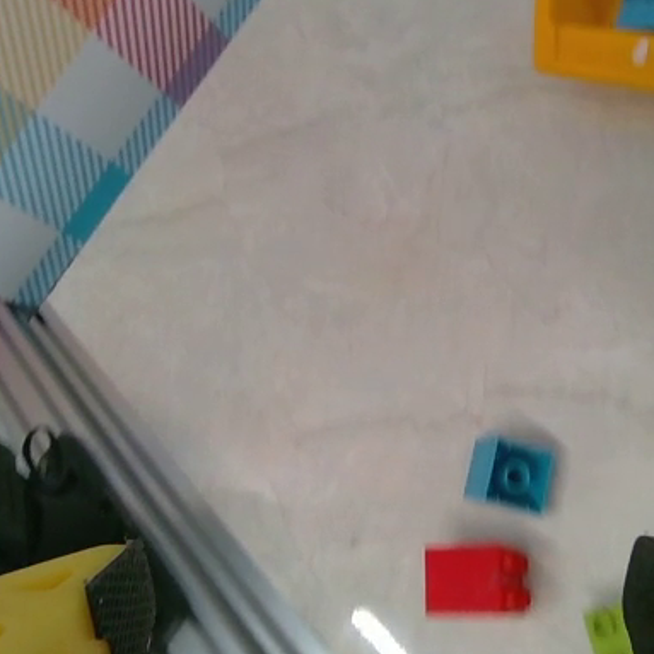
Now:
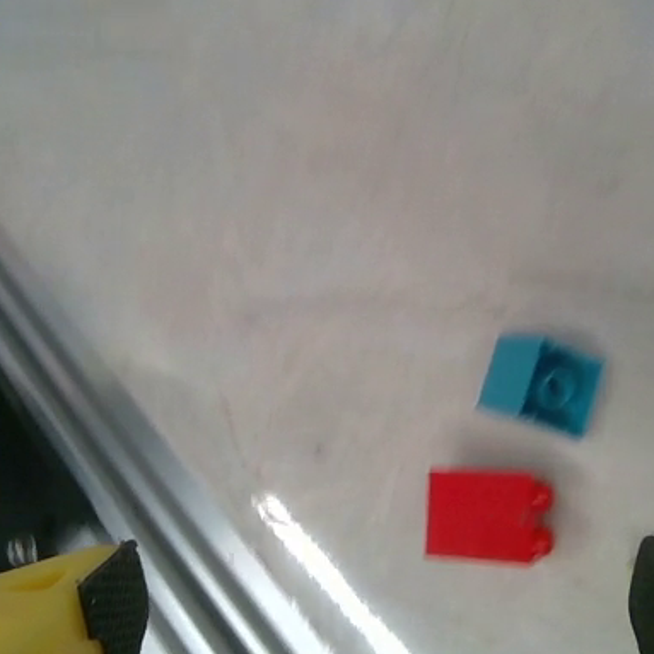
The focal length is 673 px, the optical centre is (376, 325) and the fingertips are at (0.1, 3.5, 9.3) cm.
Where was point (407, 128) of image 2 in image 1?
[403, 286]
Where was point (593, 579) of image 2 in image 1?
[565, 630]
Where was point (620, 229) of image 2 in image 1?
[561, 348]
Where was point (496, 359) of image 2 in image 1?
[474, 457]
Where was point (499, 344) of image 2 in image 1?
[476, 445]
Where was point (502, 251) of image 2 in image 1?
[477, 373]
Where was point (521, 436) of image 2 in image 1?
[500, 517]
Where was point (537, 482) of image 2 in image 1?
[513, 553]
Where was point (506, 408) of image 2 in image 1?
[479, 496]
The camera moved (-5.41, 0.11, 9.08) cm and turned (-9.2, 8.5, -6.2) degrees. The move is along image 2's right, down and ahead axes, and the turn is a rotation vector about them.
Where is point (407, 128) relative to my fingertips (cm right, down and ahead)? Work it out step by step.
In image 1: (403, 286)
Lens distortion: small
Corrected for the turn = (403, 286) rotated by (9.2, -8.5, 6.2) degrees = (312, 173)
Disparity in x = 312 - 407 = -95 px
Pixels from centre = 312 - 376 = -64 px
Depth = (focal length * move right - pixels from centre * move ahead) / disparity = (673 * (-5.41) - (-64) * 9.08) / (-95) = (-3640.93 - (-581.12)) / (-95) = -3059.81 / (-95) = 32.2 cm
Right of the camera = (x - centre x) * depth / focal length = (407 - 376) * 32.2 / 673 = 1.5 cm
Down from the camera = (y - centre y) * depth / focal length = (128 - 325) * 32.2 / 673 = -9.4 cm
From the fingertips = (right, down, depth) - fingertips = (1.5, -9.4, 32.2) - (0.1, 3.5, 9.3) = (1.4, -12.9, 22.9) cm
Between the fingers? no
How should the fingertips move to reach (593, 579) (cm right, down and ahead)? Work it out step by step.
In image 1: (565, 630)
Lens distortion: small
Corrected for the turn = (565, 630) rotated by (9.2, -8.5, 6.2) degrees = (428, 513)
Disparity in x = 428 - 593 = -165 px
Pixels from centre = 428 - 376 = 52 px
Depth = (focal length * move right - pixels from centre * move ahead) / disparity = (673 * (-5.41) - 52 * 9.08) / (-165) = (-3640.93 - 472.16) / (-165) = -4113.09 / (-165) = 24.9 cm
Right of the camera = (x - centre x) * depth / focal length = (593 - 376) * 24.9 / 673 = 8.0 cm
Down from the camera = (y - centre y) * depth / focal length = (579 - 325) * 24.9 / 673 = 9.4 cm
From the fingertips = (right, down, depth) - fingertips = (8.0, 9.4, 24.9) - (0.1, 3.5, 9.3) = (7.9, 5.9, 15.6) cm
Between the fingers? no
